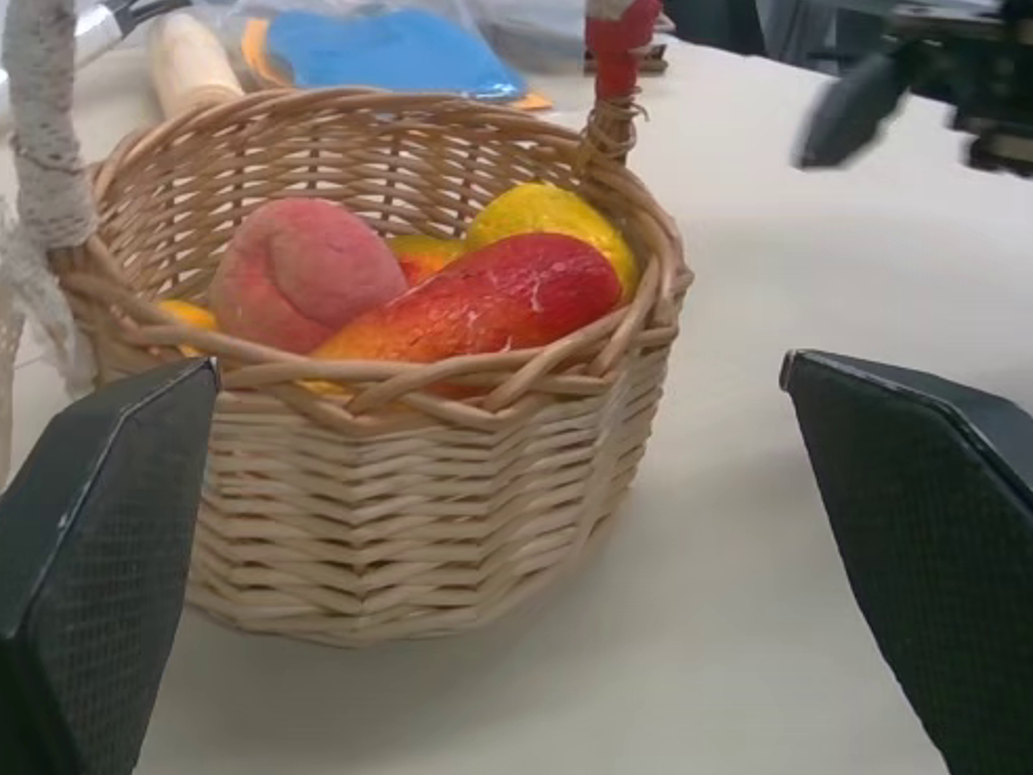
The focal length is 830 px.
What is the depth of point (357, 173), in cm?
34.9
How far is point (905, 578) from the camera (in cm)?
7.8
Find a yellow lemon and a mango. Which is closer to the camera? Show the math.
Yellow lemon: at (532, 204), depth: about 27.9 cm
Mango: at (528, 288), depth: about 23.9 cm
Comparison: 23.9 < 27.9
Closer to the camera: mango
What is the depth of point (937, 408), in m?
0.07
